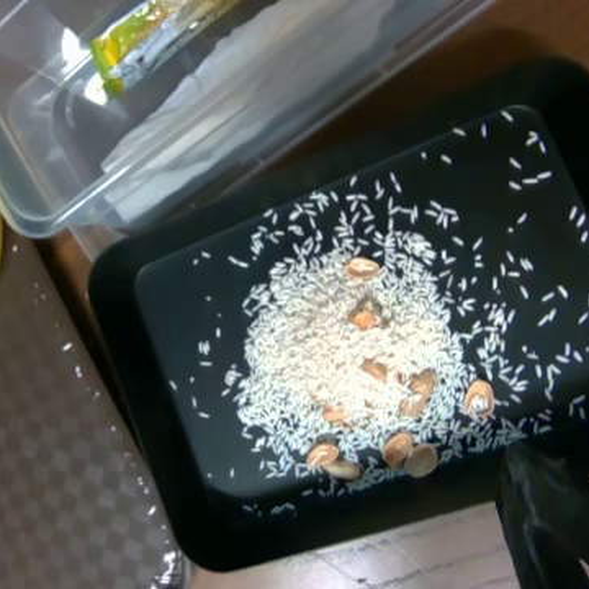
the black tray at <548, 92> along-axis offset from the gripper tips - 21 cm.
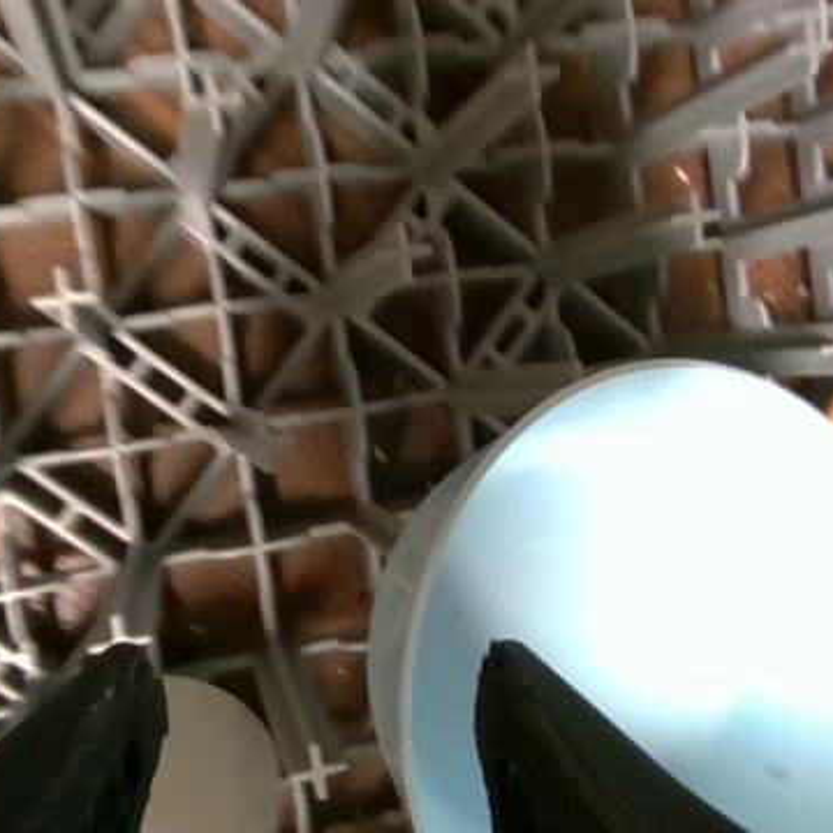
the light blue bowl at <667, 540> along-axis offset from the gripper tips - 8 cm.
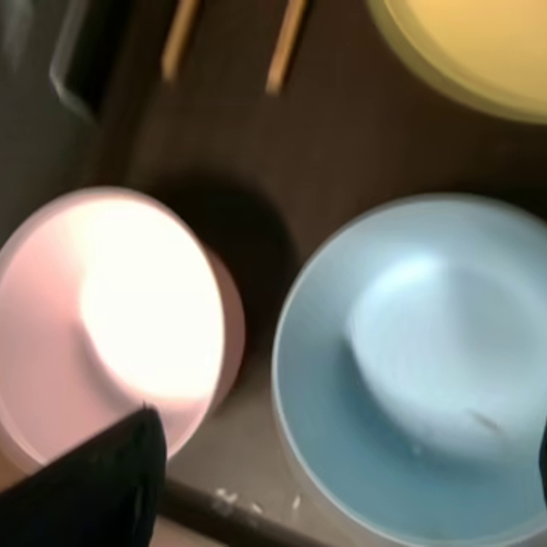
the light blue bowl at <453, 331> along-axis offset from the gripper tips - 11 cm.
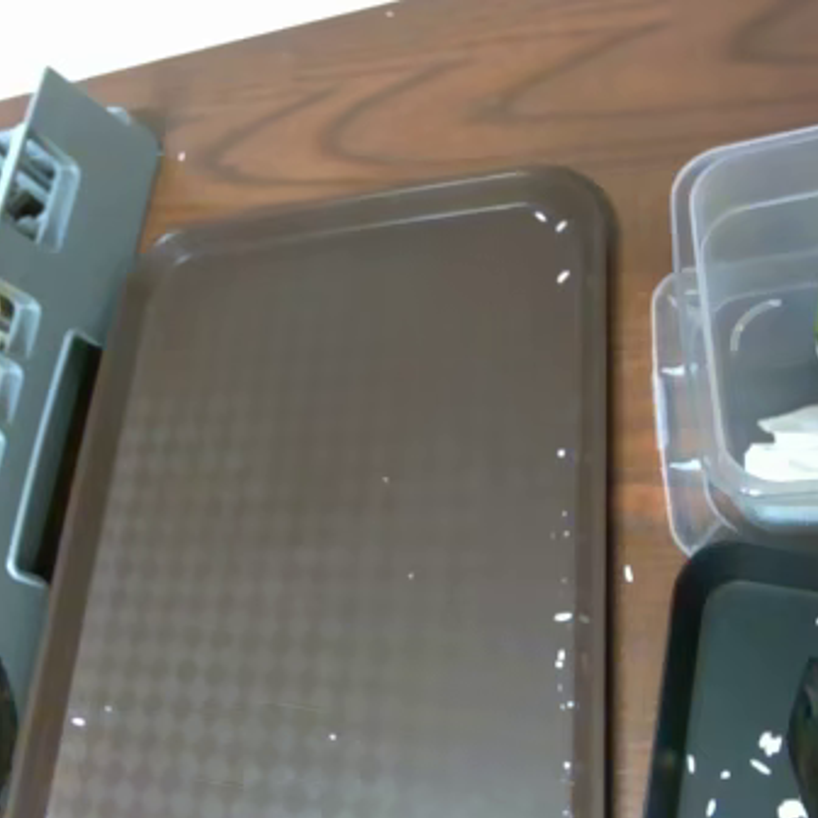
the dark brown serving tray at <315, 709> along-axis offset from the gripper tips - 21 cm.
